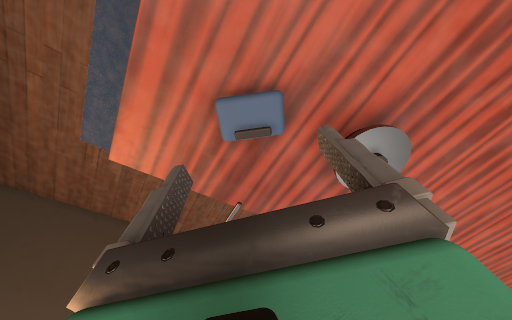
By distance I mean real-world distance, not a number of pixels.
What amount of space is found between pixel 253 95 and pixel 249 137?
0.176 ft

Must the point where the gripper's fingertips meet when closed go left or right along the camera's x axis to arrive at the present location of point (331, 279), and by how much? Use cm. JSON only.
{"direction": "right", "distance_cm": 2.1}

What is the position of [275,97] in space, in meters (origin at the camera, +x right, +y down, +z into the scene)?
(0.024, -0.078, 0.230)

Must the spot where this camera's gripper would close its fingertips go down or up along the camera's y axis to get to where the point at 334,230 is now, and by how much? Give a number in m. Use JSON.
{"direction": "down", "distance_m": 0.023}

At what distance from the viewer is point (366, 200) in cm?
5.9

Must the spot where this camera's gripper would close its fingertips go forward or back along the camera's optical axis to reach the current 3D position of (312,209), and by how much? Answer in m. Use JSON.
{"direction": "back", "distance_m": 0.091}

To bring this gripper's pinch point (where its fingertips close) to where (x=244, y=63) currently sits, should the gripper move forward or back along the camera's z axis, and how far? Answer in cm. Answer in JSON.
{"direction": "forward", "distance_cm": 7.6}

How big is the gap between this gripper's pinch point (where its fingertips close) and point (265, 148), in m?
0.139

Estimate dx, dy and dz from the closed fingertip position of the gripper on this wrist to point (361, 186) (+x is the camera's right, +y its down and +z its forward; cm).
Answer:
(5.6, 1.6, -6.2)

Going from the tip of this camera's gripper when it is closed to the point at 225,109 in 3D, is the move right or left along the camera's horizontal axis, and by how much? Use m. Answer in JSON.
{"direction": "left", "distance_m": 0.035}

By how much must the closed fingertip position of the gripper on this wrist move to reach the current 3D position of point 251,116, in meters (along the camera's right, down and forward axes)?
(-0.002, -0.054, 0.088)

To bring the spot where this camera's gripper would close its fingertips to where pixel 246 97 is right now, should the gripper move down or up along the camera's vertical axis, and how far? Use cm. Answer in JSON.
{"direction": "up", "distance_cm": 7.6}

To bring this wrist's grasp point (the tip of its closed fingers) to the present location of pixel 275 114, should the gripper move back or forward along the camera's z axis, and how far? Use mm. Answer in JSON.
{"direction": "forward", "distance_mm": 88}

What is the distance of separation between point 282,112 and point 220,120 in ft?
0.270

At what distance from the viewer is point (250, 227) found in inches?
2.45

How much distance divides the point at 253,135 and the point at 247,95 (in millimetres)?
51

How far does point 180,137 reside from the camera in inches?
10.78

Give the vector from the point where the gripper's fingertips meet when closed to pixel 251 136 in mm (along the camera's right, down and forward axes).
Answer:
(-2, -29, 93)

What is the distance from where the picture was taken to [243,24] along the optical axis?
20.9 cm

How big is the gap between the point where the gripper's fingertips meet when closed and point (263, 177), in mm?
169
